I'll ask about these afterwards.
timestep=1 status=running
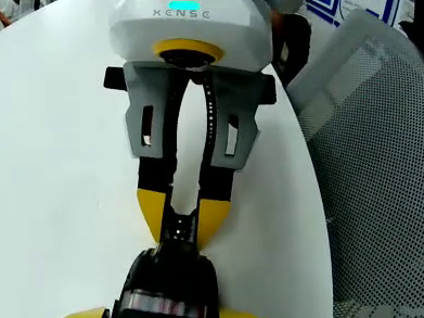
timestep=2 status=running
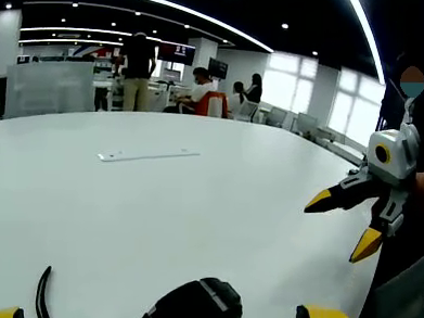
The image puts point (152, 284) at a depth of 22.2 cm.
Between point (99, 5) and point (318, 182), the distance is 576.5 cm.
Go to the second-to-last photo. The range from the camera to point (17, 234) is 15.0 cm.
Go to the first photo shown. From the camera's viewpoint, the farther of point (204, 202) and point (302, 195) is point (302, 195).
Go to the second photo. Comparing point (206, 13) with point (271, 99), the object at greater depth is point (271, 99).
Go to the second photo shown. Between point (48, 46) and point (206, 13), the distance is 456.0 cm.
